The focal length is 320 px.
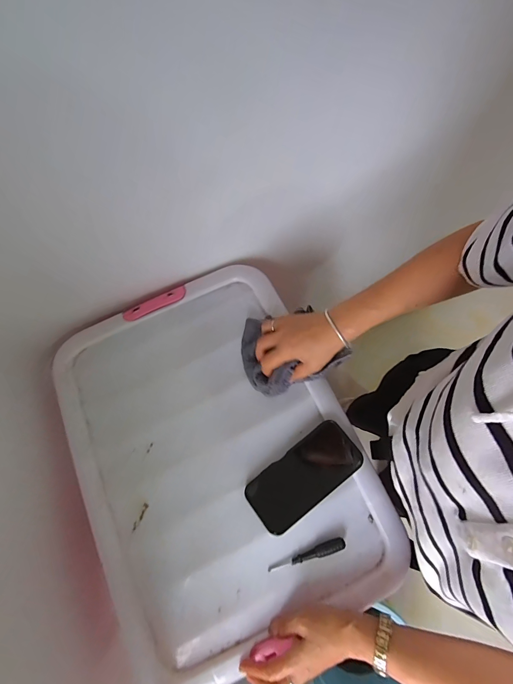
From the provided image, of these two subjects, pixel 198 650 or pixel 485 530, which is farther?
pixel 198 650

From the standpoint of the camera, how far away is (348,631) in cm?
37.9

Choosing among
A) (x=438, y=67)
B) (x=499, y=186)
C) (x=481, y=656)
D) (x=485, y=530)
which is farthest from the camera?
(x=499, y=186)

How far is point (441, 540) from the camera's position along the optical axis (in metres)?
0.299

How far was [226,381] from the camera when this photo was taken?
1.709 feet

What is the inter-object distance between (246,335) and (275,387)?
0.107 metres

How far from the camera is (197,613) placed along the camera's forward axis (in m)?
0.434

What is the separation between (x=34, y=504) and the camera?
0.628 m

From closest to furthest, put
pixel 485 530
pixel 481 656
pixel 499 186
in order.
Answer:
pixel 485 530
pixel 481 656
pixel 499 186

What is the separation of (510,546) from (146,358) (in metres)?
0.483

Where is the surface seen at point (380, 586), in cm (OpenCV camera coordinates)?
(16.7, 33.0, 43.2)

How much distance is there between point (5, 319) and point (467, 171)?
0.863m

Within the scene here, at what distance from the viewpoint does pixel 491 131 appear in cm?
47.8

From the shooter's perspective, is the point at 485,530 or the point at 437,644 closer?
the point at 485,530

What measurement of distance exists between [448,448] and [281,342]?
0.247 metres

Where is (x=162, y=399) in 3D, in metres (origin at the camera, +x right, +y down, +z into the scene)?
(-0.150, 0.091, 0.508)

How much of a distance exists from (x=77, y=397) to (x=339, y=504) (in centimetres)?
44.1

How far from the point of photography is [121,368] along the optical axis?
524mm

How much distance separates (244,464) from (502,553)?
1.050 ft

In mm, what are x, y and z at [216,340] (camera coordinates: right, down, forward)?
(-69, -3, 549)

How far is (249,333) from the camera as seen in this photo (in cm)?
53.1

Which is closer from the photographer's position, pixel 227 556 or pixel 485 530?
pixel 485 530

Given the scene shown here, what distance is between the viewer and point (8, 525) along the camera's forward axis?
0.578 meters
